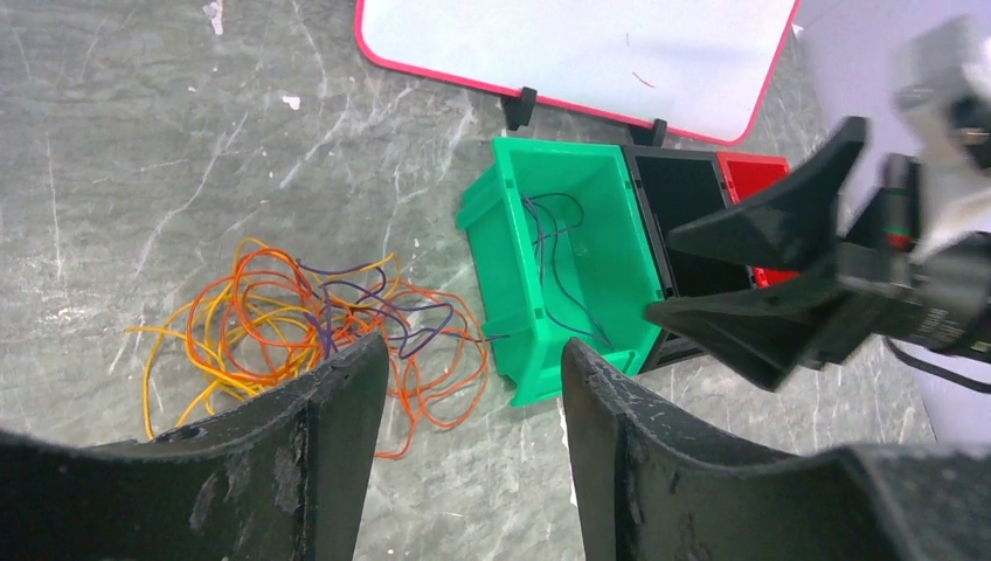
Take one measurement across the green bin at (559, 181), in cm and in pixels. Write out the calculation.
Real size ~ 13.2 cm
Opposite edges: (479, 280), (645, 233)
Apparent size = sqrt((645 - 479)**2 + (280 - 233)**2) = 173 px
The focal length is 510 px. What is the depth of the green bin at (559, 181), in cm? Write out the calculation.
Depth = focal length * real size / apparent size = 510 * 13.2 / 173 = 38.9 cm
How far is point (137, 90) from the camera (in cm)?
31.8
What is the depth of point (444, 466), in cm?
34.7
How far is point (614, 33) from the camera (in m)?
0.447
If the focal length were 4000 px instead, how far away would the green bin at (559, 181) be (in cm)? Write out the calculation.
Depth = focal length * real size / apparent size = 4000 * 13.2 / 173 = 305.2 cm
